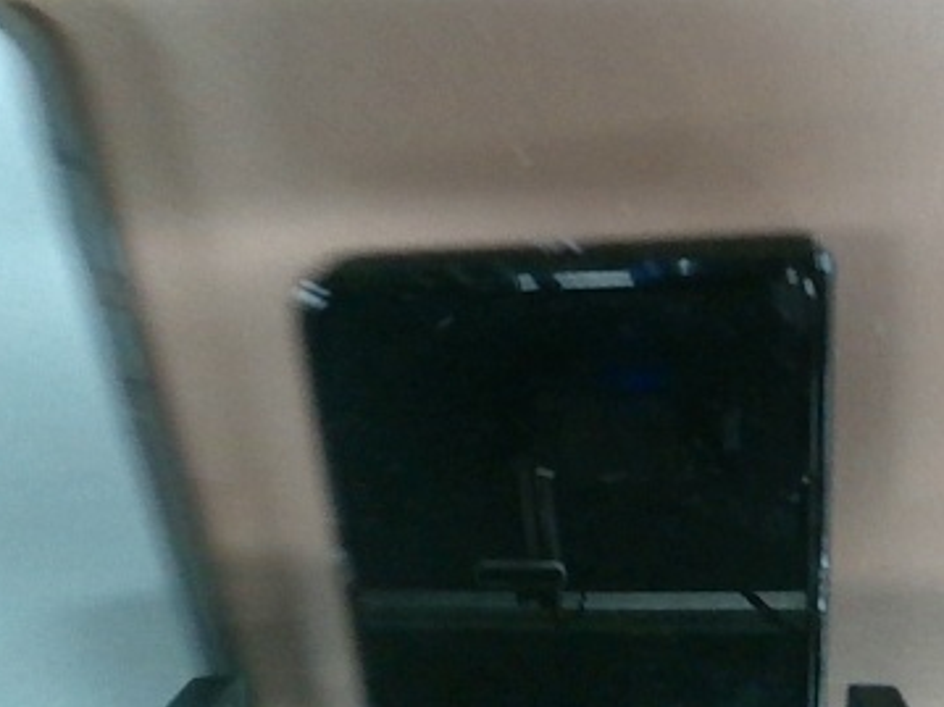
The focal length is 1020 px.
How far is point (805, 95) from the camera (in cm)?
13.2
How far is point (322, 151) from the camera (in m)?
0.137
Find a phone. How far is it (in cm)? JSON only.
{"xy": [574, 437], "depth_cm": 13.9}
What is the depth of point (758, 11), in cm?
12.9
